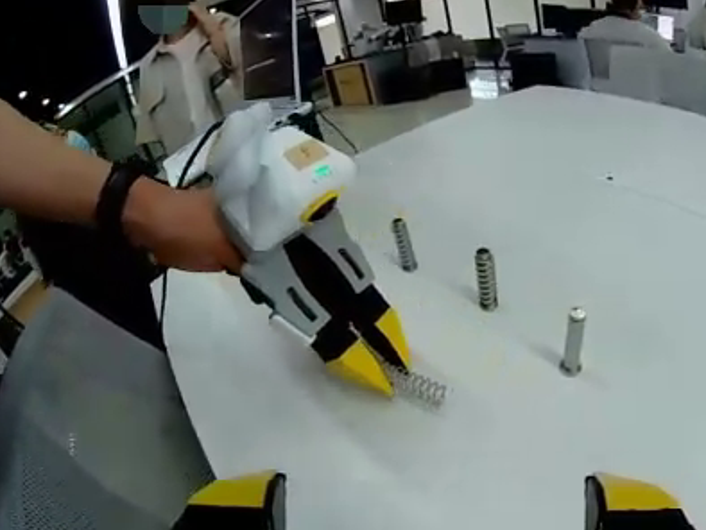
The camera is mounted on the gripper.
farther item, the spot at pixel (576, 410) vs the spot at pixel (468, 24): the spot at pixel (468, 24)
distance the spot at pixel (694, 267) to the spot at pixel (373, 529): 38 cm
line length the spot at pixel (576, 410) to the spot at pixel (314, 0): 669 cm
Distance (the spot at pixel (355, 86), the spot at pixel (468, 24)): 215 cm
